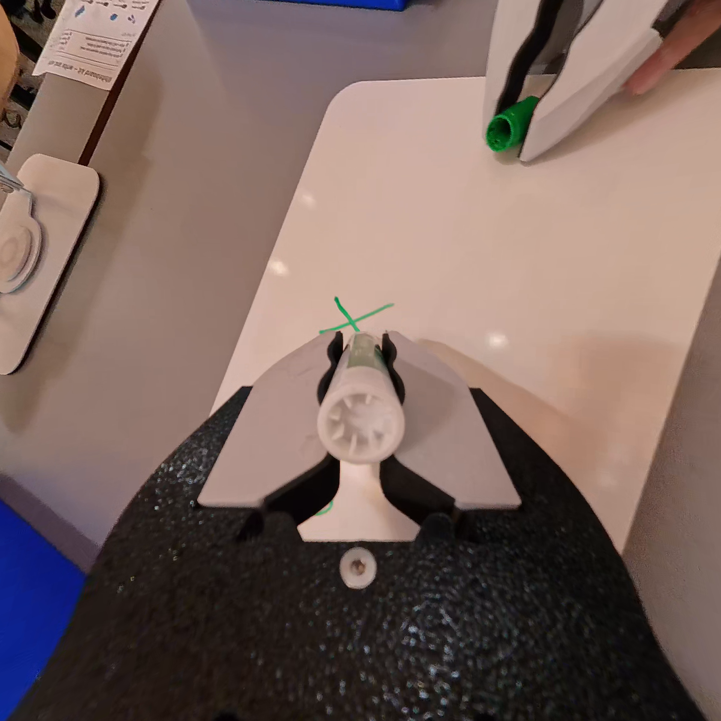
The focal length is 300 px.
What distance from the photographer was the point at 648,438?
0.427 feet

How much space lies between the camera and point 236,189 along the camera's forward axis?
0.239m

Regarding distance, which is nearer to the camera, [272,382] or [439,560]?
[439,560]

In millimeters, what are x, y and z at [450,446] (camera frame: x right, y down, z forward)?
(22, 21, 75)

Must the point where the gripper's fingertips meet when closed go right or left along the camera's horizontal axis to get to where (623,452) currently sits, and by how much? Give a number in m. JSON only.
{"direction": "right", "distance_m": 0.115}

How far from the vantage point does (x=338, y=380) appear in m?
0.072

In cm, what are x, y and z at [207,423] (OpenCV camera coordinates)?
(-4.1, 1.7, 8.1)

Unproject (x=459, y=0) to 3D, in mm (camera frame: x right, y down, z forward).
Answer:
(64, -234, 197)

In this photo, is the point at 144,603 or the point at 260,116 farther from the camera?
the point at 260,116

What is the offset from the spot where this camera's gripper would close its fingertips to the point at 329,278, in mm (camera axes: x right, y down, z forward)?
(-19, -43, 53)

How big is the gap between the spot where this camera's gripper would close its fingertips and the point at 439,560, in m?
0.104

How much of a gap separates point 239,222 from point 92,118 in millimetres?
269

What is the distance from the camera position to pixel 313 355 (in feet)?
0.354

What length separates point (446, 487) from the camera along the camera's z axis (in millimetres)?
65

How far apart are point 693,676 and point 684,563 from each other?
0.040 meters

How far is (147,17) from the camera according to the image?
32.1cm

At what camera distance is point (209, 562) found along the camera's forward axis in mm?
50

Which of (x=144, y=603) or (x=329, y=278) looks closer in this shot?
(x=144, y=603)

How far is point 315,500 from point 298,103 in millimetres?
281

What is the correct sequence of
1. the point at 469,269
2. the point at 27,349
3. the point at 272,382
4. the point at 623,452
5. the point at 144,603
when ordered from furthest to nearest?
1. the point at 27,349
2. the point at 469,269
3. the point at 623,452
4. the point at 272,382
5. the point at 144,603

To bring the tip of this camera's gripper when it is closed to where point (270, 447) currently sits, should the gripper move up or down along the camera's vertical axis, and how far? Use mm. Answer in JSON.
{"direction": "down", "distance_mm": 32}

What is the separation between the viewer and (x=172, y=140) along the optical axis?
10.86 inches

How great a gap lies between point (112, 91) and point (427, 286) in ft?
1.391

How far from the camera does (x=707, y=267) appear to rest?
13.2 centimetres

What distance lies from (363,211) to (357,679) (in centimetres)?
20.8

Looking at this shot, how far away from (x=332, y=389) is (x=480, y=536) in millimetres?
42

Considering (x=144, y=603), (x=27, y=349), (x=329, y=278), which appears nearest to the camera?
(x=144, y=603)
